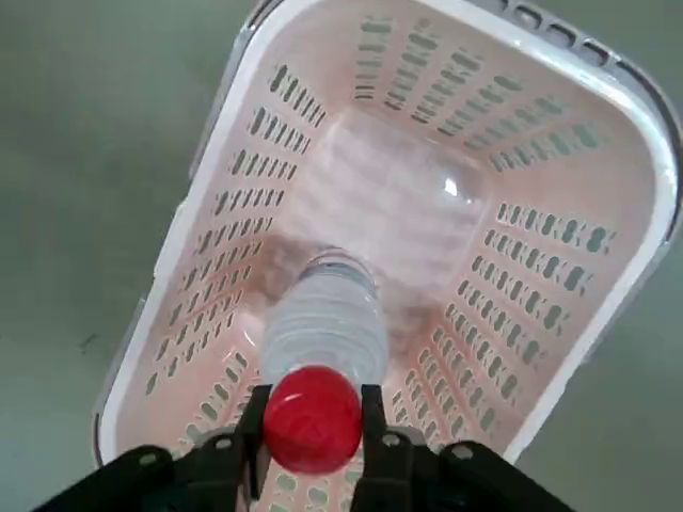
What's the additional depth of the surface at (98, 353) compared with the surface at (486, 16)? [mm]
225 millimeters behind.
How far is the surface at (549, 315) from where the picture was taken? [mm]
Depth: 215 millimeters.
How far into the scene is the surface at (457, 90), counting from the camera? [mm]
Approximately 223 millimeters.
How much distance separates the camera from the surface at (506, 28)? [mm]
162 millimeters.
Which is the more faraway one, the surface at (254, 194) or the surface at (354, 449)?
My answer is the surface at (254, 194).
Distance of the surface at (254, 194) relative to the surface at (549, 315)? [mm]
It's about 184 millimeters.
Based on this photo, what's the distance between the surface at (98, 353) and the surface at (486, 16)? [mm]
Around 409 millimeters, point to point.
